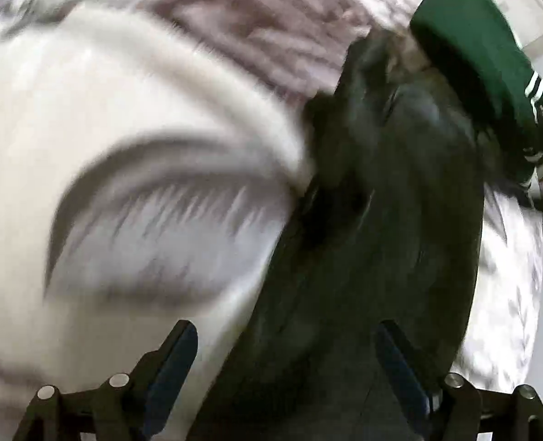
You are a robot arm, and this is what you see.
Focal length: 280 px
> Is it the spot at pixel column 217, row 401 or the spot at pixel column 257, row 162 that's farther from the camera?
I think the spot at pixel column 257, row 162.
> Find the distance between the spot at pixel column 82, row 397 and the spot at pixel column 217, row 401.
They're about 12.8 cm apart.
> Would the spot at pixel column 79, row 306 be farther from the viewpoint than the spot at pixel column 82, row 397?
Yes.
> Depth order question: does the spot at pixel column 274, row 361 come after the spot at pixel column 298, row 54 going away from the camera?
No.
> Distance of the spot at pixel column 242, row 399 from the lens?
Estimated at 16.6 cm.
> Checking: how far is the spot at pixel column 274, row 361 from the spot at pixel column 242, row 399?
Around 3.6 cm, point to point.
